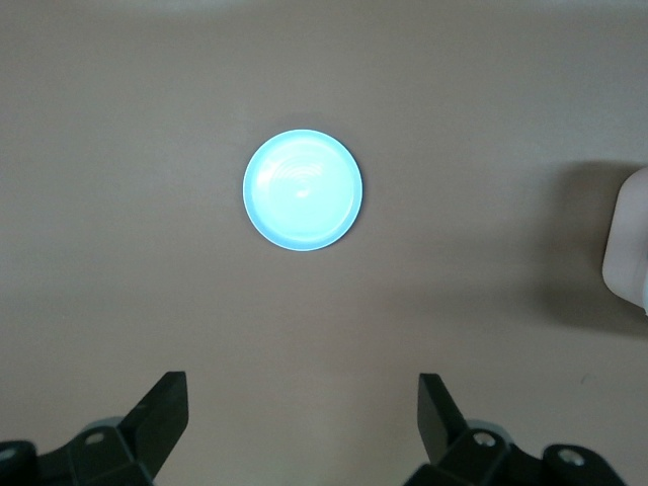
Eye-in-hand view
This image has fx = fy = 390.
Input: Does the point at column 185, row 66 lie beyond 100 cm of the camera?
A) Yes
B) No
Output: B) No
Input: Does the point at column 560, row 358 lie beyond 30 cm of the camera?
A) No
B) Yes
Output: B) Yes
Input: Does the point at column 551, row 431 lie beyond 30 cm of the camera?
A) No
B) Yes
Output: B) Yes
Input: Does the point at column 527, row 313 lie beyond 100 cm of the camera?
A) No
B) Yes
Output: A) No
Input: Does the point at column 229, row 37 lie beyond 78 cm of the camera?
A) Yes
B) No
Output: B) No
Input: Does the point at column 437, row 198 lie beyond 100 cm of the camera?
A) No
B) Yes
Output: A) No
